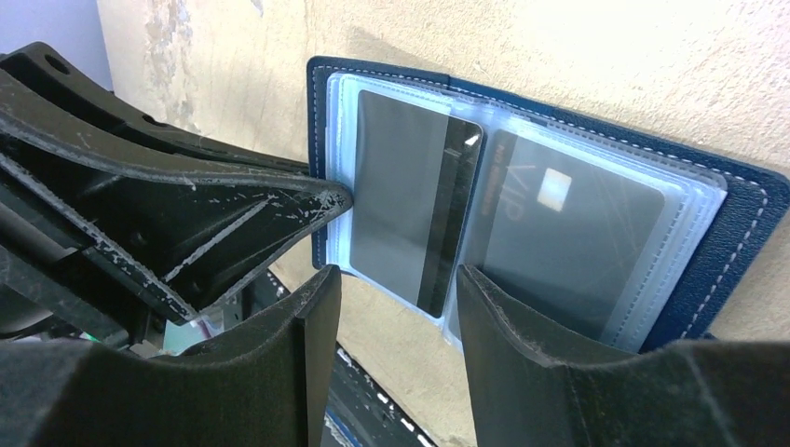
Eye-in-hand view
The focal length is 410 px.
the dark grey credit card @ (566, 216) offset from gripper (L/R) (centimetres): right by 5
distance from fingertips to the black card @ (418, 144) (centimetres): 5
